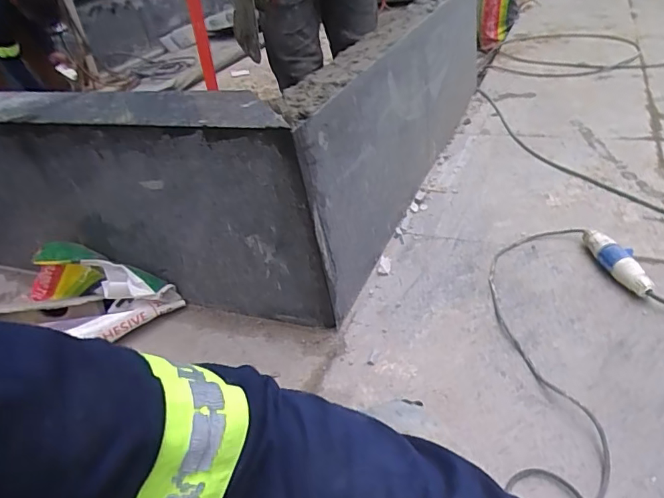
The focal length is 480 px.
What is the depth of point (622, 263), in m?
0.947
